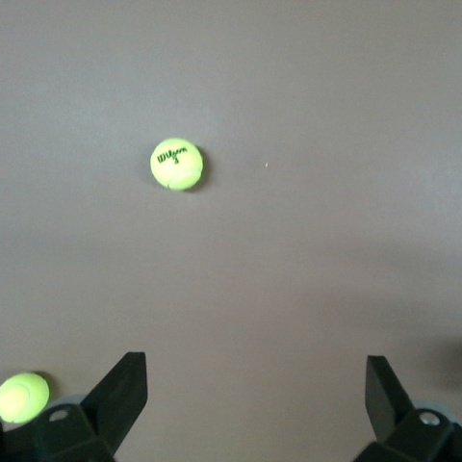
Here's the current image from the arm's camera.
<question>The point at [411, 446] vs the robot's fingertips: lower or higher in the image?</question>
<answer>lower</answer>
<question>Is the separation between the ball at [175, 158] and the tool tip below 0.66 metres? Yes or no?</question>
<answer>yes</answer>
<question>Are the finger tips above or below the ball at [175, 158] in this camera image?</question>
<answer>below</answer>
